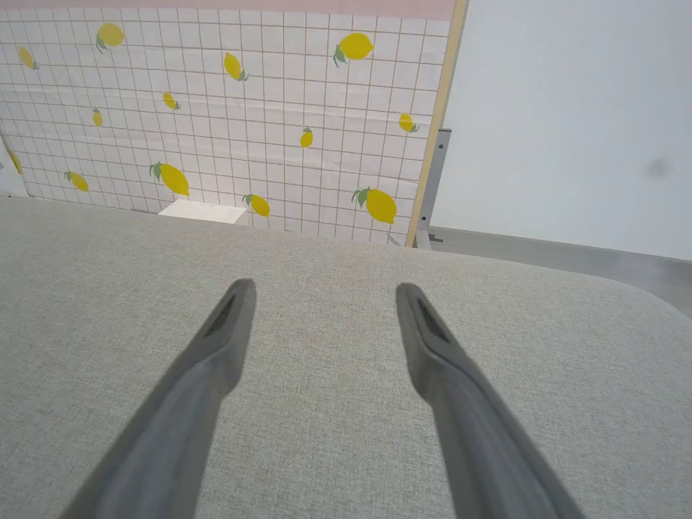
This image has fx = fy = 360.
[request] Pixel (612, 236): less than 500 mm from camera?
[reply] Nope
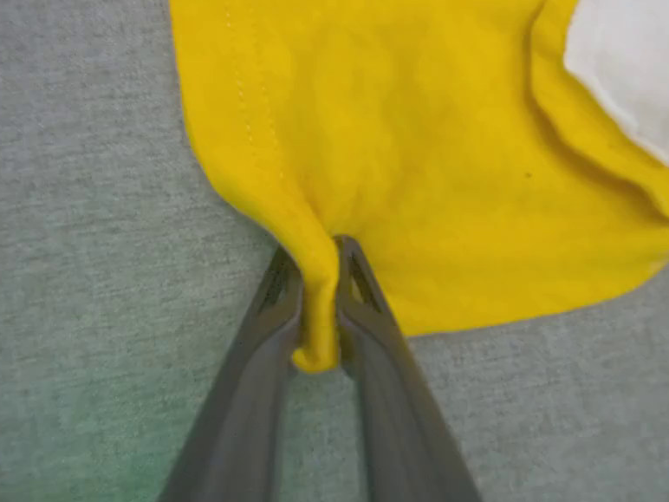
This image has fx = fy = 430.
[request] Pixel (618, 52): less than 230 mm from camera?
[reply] Yep
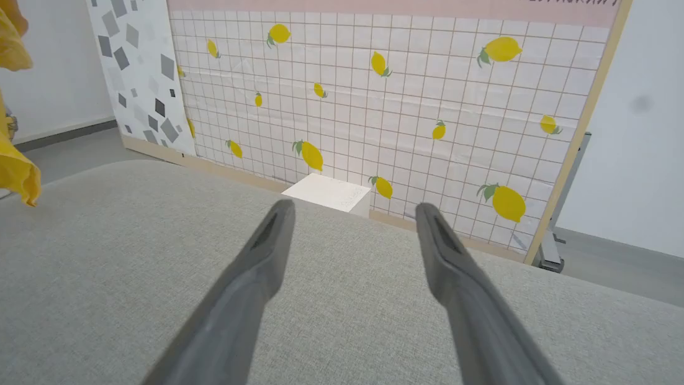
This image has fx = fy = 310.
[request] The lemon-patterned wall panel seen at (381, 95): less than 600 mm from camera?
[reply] Nope
